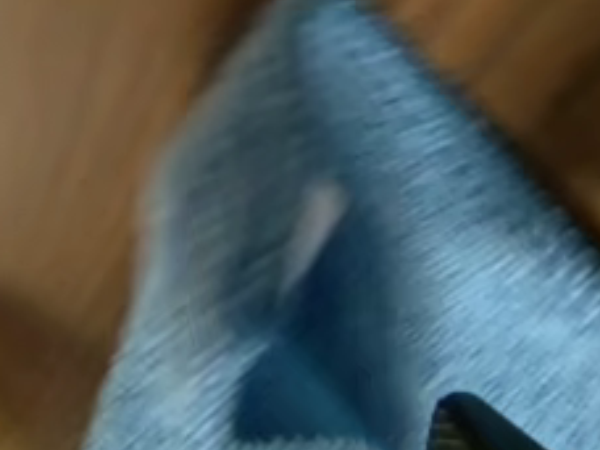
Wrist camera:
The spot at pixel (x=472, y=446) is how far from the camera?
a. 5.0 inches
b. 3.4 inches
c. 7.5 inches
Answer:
b.
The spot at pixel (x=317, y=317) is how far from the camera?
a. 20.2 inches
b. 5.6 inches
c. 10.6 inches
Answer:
b.
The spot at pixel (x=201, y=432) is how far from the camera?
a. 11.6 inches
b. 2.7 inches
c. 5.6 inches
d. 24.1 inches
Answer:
c.
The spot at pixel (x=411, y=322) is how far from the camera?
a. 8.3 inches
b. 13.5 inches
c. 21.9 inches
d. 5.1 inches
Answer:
d.
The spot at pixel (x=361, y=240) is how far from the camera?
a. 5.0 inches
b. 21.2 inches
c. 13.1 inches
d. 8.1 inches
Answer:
a.
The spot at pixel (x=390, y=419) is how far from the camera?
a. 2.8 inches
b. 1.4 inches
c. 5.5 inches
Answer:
c.
